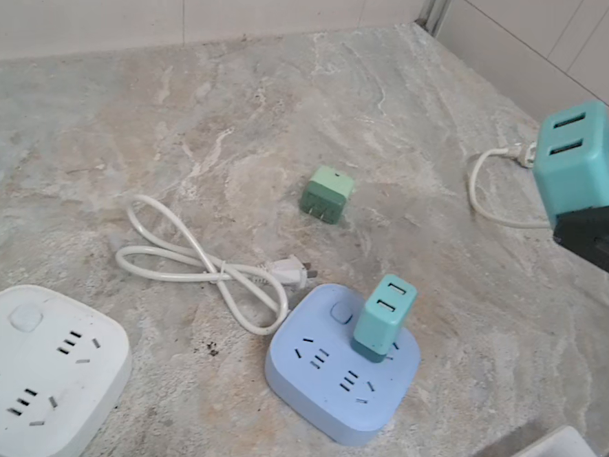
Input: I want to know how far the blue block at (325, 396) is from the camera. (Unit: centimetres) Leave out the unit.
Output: 30
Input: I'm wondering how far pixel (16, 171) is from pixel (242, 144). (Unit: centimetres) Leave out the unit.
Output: 21
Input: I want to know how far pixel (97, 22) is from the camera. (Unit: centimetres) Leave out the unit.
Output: 57
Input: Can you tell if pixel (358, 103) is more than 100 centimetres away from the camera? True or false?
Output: False.
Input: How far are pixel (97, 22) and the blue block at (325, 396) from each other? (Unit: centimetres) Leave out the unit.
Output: 50
